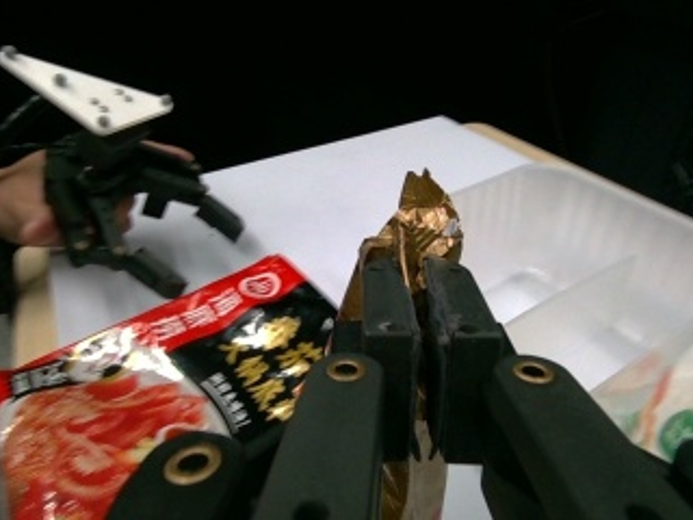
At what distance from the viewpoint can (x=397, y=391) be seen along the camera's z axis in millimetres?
77

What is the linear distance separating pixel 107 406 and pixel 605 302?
0.995ft

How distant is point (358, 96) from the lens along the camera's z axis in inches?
43.58

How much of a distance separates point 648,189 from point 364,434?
151.2cm

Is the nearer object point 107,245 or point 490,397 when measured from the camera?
point 490,397

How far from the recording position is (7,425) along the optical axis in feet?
0.80

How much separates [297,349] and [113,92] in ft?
0.67

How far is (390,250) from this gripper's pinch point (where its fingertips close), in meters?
0.02

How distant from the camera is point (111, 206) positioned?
1.092ft

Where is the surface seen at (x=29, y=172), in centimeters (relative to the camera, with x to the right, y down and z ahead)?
(-21.7, -6.0, 32.9)

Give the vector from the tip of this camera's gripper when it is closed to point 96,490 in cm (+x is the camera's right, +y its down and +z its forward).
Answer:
(-12.6, 9.7, 10.3)

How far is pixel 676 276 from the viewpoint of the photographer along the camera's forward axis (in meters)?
0.28

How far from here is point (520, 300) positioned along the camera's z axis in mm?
350

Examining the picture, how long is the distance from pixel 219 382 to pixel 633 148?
4.569ft

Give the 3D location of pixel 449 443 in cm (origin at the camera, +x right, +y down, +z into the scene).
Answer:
(1.7, 3.0, 7.7)

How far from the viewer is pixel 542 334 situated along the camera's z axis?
0.27 metres

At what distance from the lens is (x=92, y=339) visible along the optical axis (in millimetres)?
298

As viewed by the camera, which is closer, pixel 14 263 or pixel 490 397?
pixel 490 397

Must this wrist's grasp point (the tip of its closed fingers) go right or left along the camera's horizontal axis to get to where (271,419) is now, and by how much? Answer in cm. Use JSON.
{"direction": "left", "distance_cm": 5.3}

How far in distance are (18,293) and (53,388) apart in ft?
0.65

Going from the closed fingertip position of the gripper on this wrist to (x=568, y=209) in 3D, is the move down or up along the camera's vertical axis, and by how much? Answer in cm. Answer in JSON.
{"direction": "up", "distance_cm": 4.3}

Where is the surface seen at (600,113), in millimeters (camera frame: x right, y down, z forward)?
(738, -424, 1328)

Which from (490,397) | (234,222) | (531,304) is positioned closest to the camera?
(490,397)

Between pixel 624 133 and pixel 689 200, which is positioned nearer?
pixel 624 133

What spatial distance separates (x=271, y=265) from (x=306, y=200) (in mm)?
156

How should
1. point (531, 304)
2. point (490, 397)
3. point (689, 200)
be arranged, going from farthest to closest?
1. point (689, 200)
2. point (531, 304)
3. point (490, 397)

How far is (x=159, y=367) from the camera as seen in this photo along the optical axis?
28.3cm
